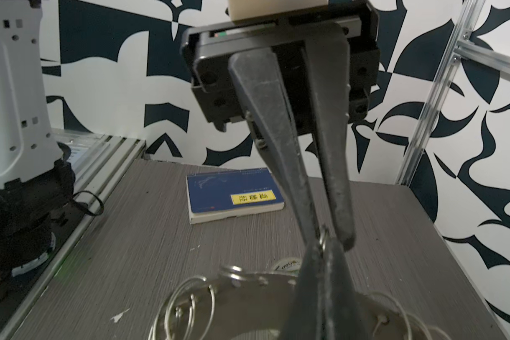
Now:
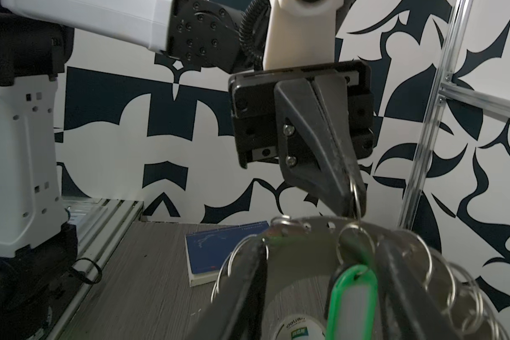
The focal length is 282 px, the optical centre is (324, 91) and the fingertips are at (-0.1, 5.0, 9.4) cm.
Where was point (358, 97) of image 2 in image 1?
[358, 55]
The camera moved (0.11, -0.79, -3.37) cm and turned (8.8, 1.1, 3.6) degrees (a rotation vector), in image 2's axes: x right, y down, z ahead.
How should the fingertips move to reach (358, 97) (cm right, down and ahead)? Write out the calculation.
In image 1: (358, 55)
Lens distortion: small, but non-square pixels can throw off triangulation
Estimated depth ~ 20.6 cm
Right of the camera = (x - centre x) * depth / focal length = (358 - 324) * 20.6 / 282 = 2.5 cm
Down from the camera = (y - centre y) * depth / focal length = (97 - 91) * 20.6 / 282 = 0.4 cm
From the fingertips = (right, down, depth) - fingertips = (2.5, 0.4, 20.6) - (-0.1, 5.0, 9.4) = (2.6, -4.6, 11.2) cm
Between the fingers? no
